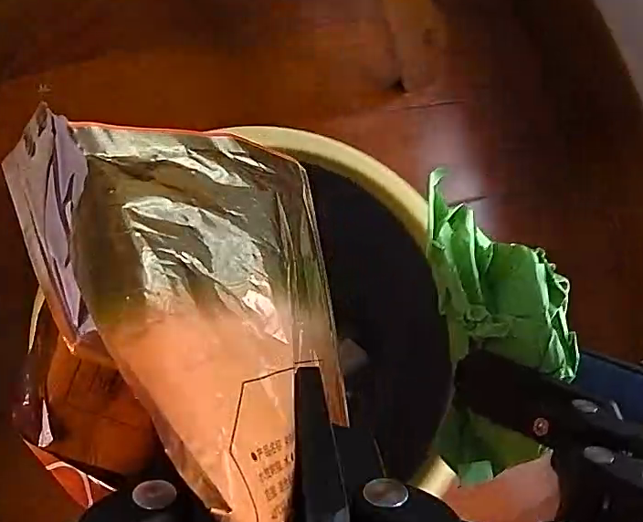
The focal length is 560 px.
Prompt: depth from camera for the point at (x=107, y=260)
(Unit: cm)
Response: 8.0 cm

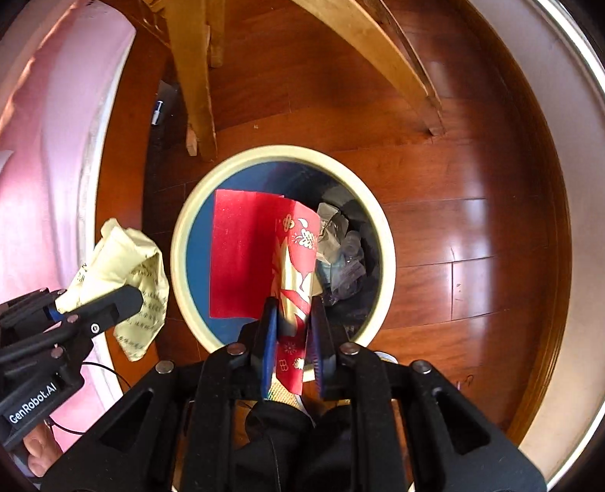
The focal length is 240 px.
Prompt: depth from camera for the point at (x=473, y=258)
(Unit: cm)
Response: 40.2 cm

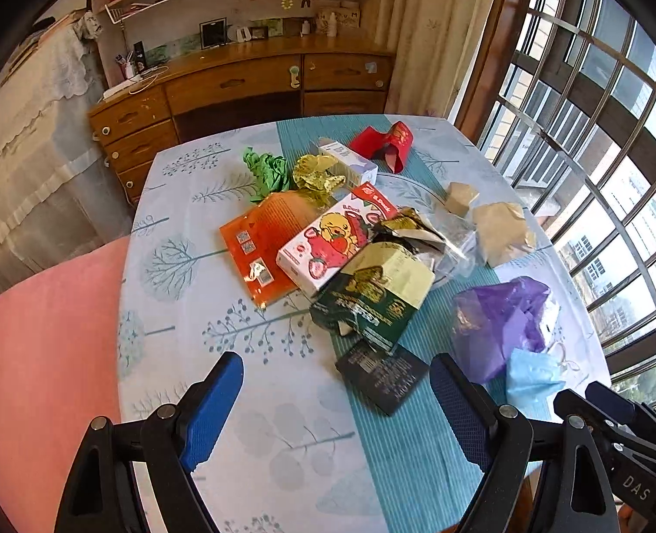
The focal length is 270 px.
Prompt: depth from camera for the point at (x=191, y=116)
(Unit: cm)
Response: 80.1 cm

